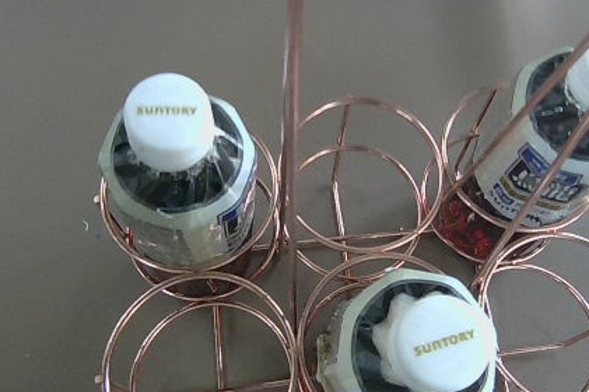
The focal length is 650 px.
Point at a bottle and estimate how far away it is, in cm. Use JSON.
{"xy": [178, 158], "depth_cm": 22.9}
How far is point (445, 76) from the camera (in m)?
0.498
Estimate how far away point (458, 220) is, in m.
0.397
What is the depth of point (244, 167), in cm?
26.3
